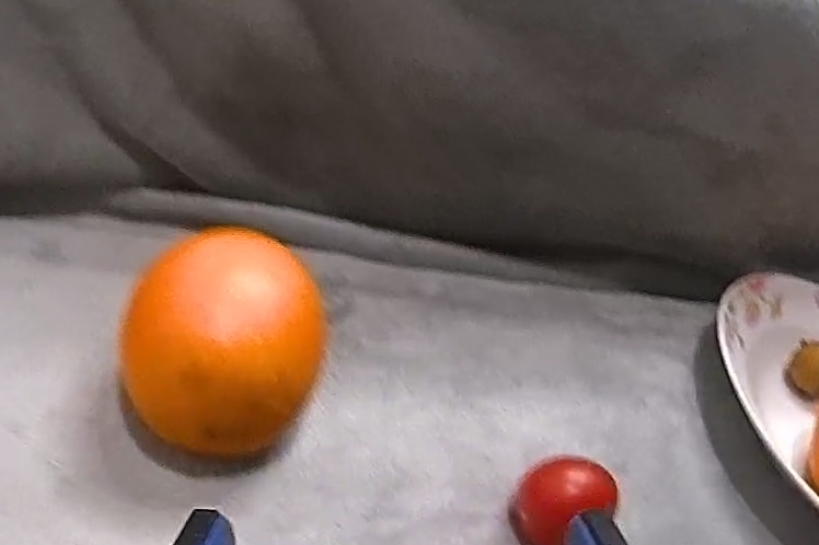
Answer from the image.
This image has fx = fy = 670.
Query: is the plate located at <770, 314> closer to the camera than the cherry tomato located at <563, 487> or farther? one word please
Result: farther
Query: How do I get the cherry tomato located at <563, 487> to the location of the orange located at <222, 338>? Answer in camera directions: left/right, up/down, forward/back. Answer in millimeters. Count left and down and forward as positive.
Result: (98, -45, -22)
Query: Toward the cherry tomato located at <563, 487>: must the plate located at <770, 314> shift left or right in the frame?
Result: left
